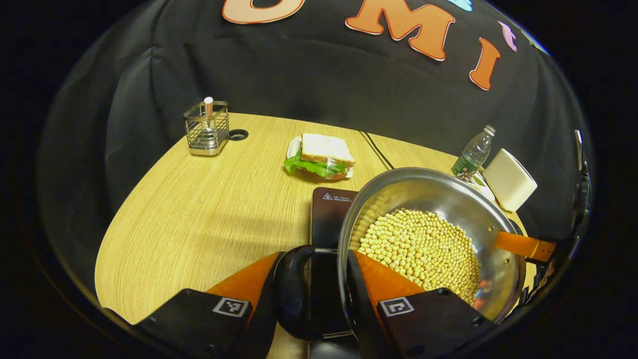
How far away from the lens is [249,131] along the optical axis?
46.2 centimetres

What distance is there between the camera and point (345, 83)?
1.625ft

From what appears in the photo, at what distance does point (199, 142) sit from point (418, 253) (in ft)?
1.463

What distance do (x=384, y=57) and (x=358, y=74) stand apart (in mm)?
117

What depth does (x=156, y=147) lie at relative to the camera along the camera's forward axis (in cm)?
48.3

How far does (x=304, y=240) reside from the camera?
0.840 ft

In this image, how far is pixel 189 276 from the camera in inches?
6.53

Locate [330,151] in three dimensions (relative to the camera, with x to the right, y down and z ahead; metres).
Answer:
(0.023, -0.063, 0.362)

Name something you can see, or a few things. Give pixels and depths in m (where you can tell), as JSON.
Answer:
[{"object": "wire utensil holder", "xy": [206, 129]}, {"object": "plate", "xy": [293, 148], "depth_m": 0.394}, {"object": "black induction cooktop", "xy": [328, 213], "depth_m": 0.237}, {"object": "steel pot", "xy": [433, 195], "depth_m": 0.234}]

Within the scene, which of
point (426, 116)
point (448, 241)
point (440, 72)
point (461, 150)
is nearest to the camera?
point (448, 241)

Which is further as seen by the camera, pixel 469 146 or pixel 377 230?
pixel 469 146

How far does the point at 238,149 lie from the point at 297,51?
355mm

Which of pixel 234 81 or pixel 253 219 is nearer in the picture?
pixel 253 219

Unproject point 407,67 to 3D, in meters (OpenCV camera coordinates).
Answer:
(0.295, -0.410, 0.447)

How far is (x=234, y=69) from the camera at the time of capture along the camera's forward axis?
430 mm

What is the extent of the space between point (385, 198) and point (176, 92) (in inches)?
28.65

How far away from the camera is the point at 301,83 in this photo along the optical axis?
1.599 ft

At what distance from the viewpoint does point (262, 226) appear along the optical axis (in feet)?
0.852
